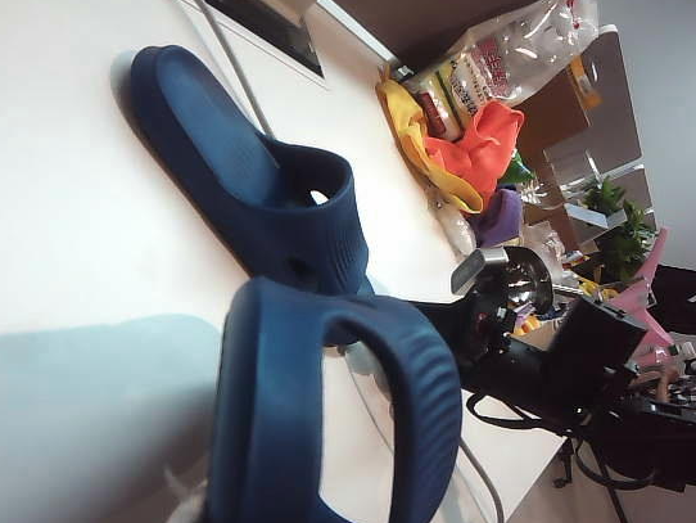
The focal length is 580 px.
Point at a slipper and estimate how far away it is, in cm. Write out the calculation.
Pixel: (251, 183)
Edge pixels: (132, 102), (365, 264)
Apparent size = √((365 − 132)² + (264 − 102)²) = 284 px
Real size ≈ 21.4 cm
Depth = focal length × real size / apparent size = 580 × 21.4 / 284 = 43.7 cm
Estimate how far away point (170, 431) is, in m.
0.324
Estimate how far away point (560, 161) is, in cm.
101.2
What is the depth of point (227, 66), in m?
0.546
